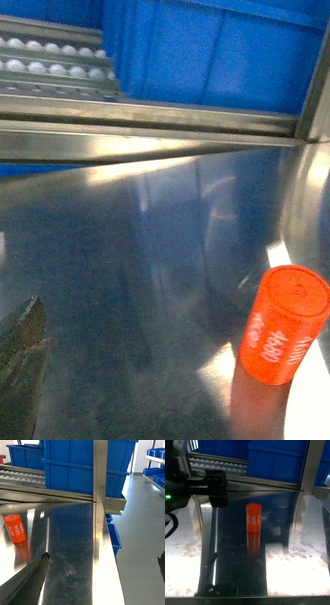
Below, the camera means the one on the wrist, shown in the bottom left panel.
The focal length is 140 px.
Longest side of the capacitor @ column 15, row 529 — how long (centimetres)?
about 9.3 centimetres
depth of the capacitor @ column 15, row 529
[centimetres]
about 41.9 centimetres
